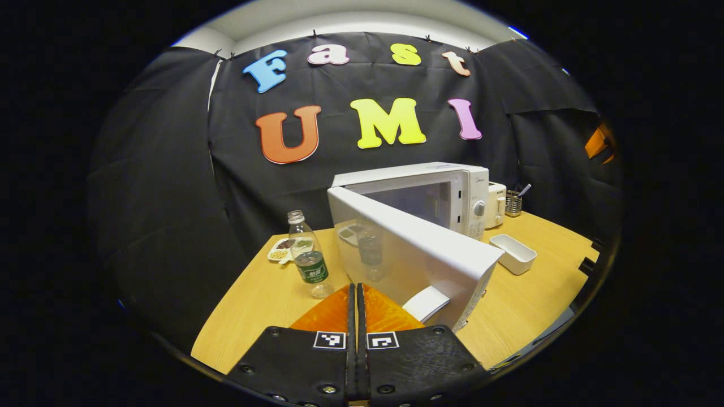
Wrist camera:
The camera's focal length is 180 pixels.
What's the z-distance of the spot at pixel x=260, y=319 from the camera?
[A] 253 millimetres [B] 528 millimetres
A

What's the z-distance of the spot at pixel x=236, y=227 from the camera?
[A] 701 millimetres [B] 1157 millimetres
A

In this image, which is closer: the spot at pixel x=218, y=176 or the spot at pixel x=385, y=94?
[A] the spot at pixel x=218, y=176 [B] the spot at pixel x=385, y=94
A

How far is the spot at pixel x=429, y=310 located from the spot at pixel x=218, y=176?
[A] 565 millimetres [B] 900 millimetres [C] 223 millimetres [D] 355 millimetres
B

